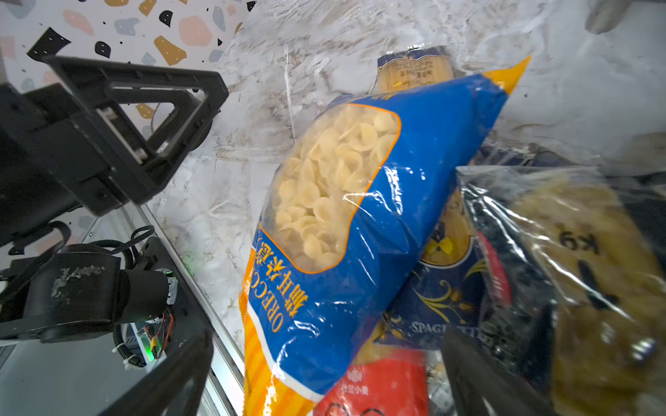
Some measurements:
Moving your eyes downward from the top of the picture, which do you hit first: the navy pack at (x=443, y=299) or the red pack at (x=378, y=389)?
the navy pack
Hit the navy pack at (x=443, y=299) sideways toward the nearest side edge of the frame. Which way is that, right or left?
right
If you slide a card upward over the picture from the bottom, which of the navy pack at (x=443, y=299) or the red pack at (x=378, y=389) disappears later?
the navy pack
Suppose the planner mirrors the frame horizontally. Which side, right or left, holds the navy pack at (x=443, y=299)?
left
